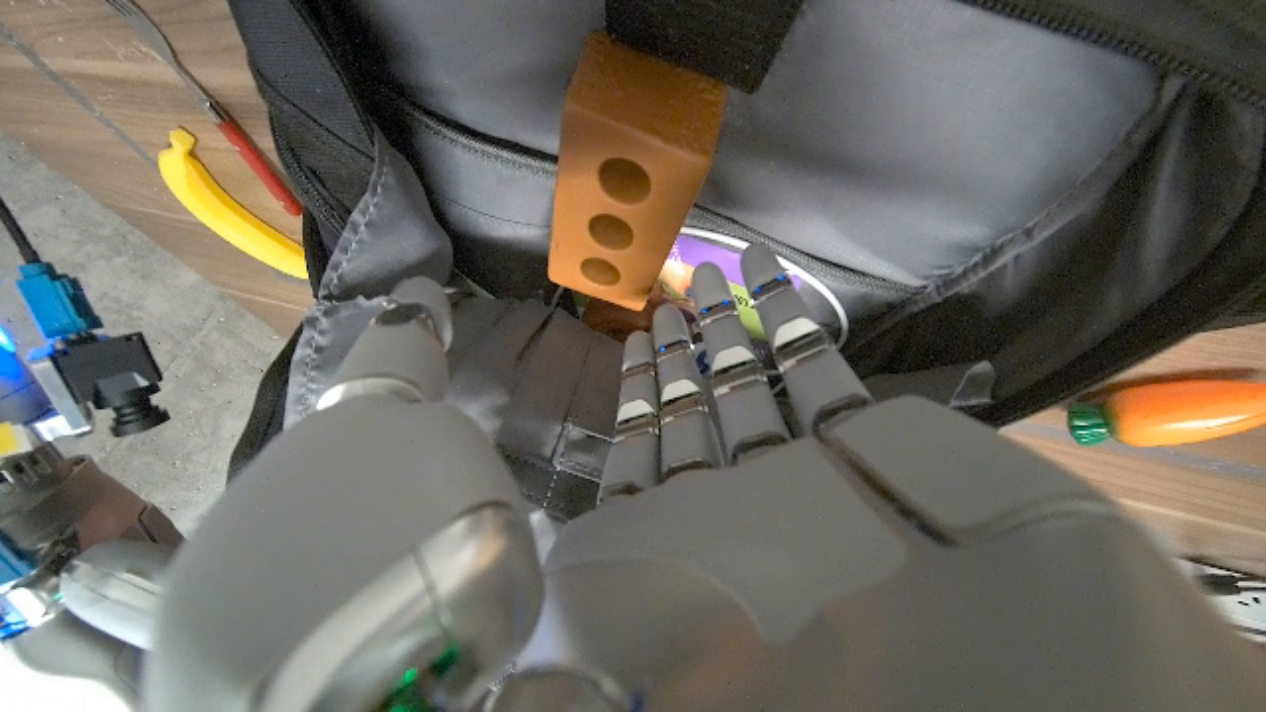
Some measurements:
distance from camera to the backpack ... 148 millimetres
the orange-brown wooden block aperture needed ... 51 millimetres
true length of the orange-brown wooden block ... 100 millimetres
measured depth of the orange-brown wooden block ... 148 millimetres
